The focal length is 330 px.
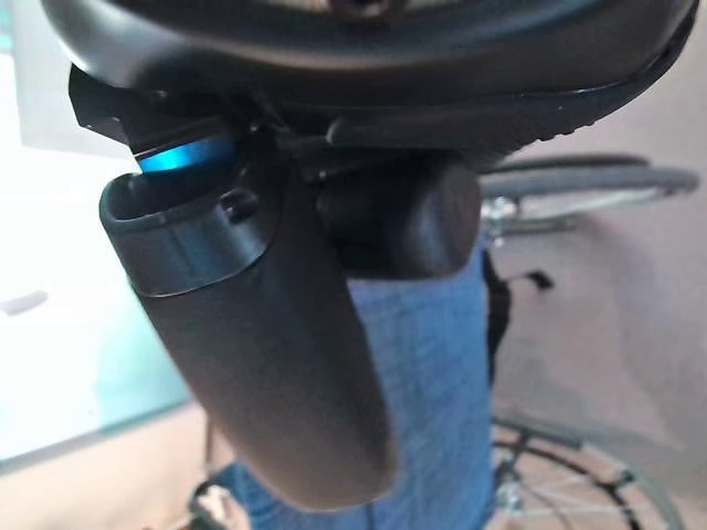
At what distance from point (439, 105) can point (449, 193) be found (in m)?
0.02

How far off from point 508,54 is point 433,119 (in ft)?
0.05

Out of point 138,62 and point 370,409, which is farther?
point 370,409

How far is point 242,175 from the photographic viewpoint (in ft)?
0.18

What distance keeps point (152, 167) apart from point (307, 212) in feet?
0.09

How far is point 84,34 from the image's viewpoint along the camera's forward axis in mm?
44

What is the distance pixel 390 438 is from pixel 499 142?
7.3 cm

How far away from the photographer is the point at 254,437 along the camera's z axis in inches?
2.82

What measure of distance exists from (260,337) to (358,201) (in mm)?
39

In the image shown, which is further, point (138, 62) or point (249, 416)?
point (249, 416)

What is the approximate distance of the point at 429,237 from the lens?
0.08 metres

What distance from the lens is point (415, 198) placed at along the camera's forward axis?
0.244ft

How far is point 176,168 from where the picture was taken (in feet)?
0.18

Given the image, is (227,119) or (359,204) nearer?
(227,119)

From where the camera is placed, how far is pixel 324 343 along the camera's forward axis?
6.8 centimetres

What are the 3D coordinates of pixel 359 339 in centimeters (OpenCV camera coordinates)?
(0.2, 1.4, 7.5)

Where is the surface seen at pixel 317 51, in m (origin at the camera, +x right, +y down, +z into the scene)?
(-0.005, -0.031, 0.046)

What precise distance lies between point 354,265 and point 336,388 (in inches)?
1.14

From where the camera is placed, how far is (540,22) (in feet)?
0.15

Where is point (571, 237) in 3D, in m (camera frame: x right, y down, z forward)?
(0.492, -0.085, 0.742)

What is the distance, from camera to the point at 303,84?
0.05 meters
